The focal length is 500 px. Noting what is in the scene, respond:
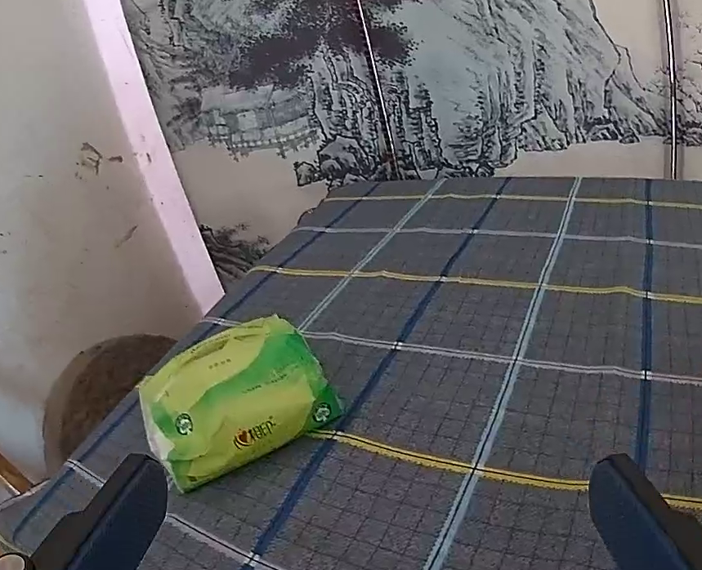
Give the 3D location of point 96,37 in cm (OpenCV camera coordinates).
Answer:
(-56.2, -54.6, 90.7)

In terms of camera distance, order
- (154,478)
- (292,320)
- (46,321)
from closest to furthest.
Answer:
(154,478), (292,320), (46,321)

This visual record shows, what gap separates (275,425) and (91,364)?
0.74 meters

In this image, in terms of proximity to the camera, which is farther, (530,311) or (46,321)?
(46,321)

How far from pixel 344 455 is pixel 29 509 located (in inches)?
11.25

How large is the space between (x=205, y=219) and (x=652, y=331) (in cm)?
96.6

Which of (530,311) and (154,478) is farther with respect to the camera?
(530,311)

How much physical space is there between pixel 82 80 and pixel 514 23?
85.2 centimetres

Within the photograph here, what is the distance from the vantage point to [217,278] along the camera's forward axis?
120.5 centimetres

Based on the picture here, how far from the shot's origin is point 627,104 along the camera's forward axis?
686 millimetres

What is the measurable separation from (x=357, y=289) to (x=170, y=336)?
0.78 meters

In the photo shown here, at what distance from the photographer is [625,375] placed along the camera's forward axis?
1.078ft

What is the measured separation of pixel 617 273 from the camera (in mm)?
442

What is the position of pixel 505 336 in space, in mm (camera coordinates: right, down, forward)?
(128, 42, 404)

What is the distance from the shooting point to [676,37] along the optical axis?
0.59 metres

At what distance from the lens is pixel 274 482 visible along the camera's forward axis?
32.2 centimetres

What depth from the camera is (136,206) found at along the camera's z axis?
1.07 m

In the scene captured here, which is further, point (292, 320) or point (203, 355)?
point (292, 320)

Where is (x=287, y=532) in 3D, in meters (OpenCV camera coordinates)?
(-0.041, 0.153, 0.286)

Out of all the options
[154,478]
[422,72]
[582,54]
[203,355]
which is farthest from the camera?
[422,72]

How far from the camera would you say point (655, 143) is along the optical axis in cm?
69.7

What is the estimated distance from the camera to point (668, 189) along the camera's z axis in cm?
58.4
